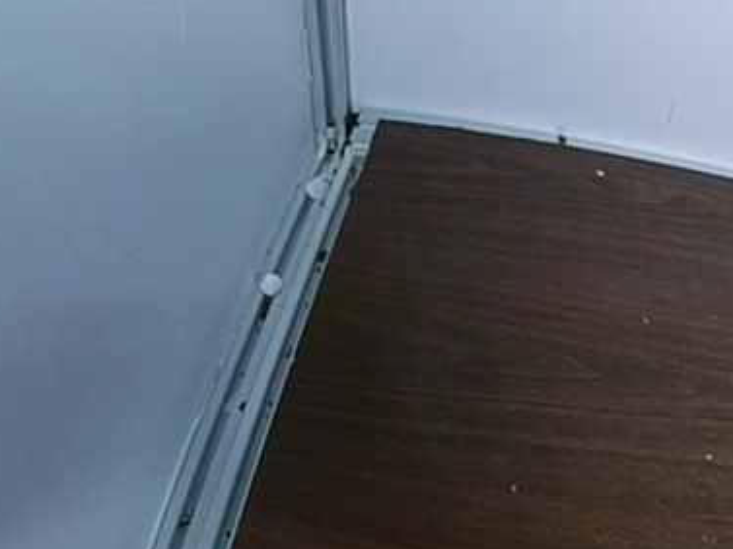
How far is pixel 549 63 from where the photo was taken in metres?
0.540

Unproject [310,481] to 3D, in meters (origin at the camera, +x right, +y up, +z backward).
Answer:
(-0.033, -0.119, -0.365)

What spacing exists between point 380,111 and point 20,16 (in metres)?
0.426

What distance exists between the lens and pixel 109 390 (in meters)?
0.315

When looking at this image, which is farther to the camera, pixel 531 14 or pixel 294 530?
pixel 531 14

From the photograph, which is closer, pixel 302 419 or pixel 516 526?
pixel 516 526

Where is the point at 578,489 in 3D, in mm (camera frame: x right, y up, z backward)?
(123, -125, -354)

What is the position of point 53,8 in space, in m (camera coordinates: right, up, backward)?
(-0.125, 0.106, -0.227)

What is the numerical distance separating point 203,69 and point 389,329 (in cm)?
20.6

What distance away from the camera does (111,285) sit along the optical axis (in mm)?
309

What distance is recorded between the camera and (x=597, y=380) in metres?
0.403

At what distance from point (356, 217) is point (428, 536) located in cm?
25.5

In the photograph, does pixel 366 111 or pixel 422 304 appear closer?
pixel 422 304

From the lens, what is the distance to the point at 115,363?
0.319 m

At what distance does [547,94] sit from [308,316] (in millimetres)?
303

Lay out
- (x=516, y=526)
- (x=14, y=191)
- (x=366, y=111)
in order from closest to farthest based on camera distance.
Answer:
(x=14, y=191), (x=516, y=526), (x=366, y=111)

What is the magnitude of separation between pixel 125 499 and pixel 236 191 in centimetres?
21.9

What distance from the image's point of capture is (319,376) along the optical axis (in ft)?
1.360

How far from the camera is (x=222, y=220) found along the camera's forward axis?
0.433m

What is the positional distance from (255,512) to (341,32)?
40.6 cm

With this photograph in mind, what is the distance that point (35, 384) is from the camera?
0.253m

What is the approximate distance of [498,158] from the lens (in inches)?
21.66

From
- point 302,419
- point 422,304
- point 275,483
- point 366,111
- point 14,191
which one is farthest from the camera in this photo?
point 366,111
